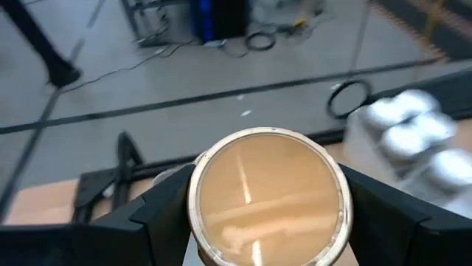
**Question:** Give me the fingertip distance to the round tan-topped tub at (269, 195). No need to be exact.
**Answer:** approximately 0.02 m

